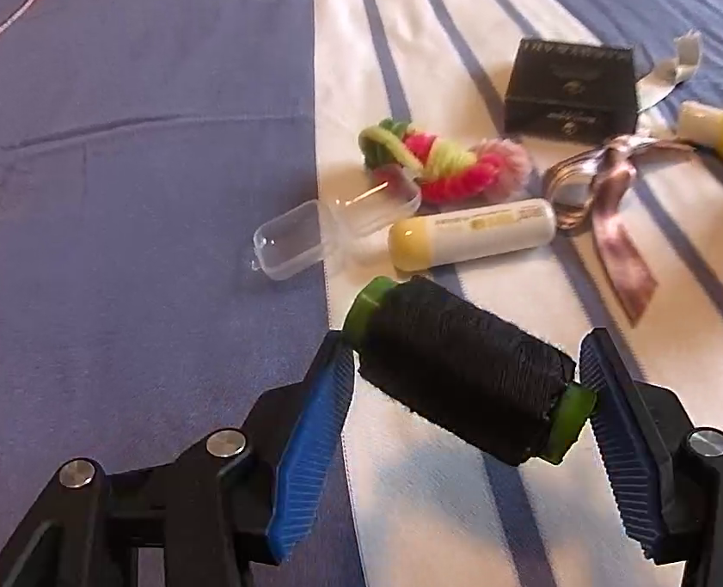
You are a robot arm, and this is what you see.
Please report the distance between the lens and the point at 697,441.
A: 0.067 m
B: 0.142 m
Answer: A: 0.067 m
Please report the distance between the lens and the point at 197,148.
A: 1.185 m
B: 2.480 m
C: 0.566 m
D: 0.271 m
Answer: D: 0.271 m
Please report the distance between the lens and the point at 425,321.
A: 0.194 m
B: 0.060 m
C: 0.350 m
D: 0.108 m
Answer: D: 0.108 m
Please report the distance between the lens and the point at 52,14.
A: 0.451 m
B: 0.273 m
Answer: A: 0.451 m
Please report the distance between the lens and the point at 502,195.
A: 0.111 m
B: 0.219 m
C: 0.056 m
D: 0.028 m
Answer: B: 0.219 m
